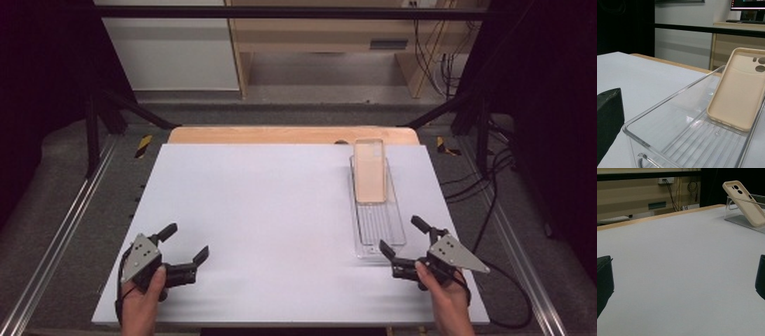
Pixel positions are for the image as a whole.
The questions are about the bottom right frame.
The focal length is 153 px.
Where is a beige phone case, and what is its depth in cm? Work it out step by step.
Pixel: (747, 203)
Opposite edges: (726, 181), (764, 224)
Apparent span = sqrt((764 - 726)^2 + (224 - 181)^2) = 57 px
Real span ≈ 17.6 cm
Distance from the camera = focal length * real span / apparent span = 153 * 17.6 / 57 = 47.2 cm
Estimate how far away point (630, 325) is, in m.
0.172
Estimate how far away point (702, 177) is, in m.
1.499
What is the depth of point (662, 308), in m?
0.194
